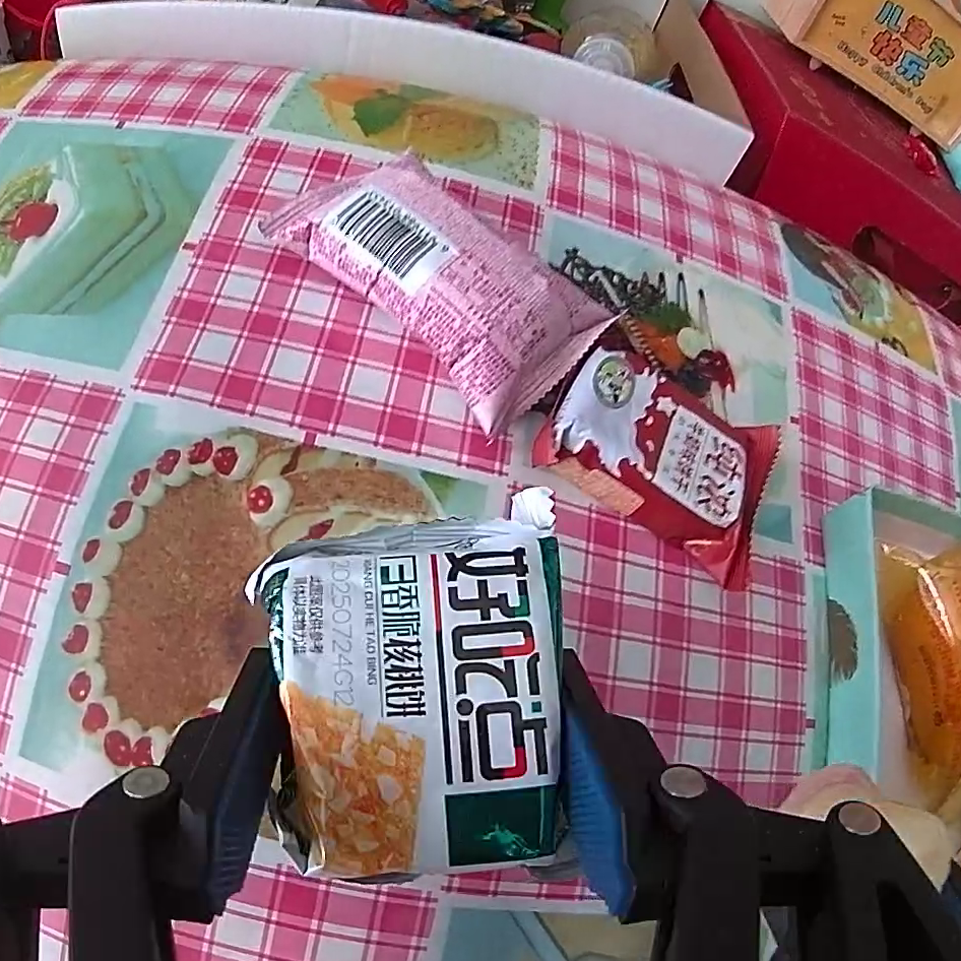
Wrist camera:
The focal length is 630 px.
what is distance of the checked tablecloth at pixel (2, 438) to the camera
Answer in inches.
6.8 in.
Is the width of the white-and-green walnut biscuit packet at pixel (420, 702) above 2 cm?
Yes.
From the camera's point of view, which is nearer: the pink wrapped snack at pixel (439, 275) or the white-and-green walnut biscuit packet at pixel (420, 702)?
The white-and-green walnut biscuit packet.
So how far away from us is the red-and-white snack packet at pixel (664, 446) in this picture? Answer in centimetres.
18.1 cm.
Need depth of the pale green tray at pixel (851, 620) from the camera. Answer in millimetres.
178 mm.
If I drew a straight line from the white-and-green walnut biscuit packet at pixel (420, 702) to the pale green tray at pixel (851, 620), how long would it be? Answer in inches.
7.0 in.
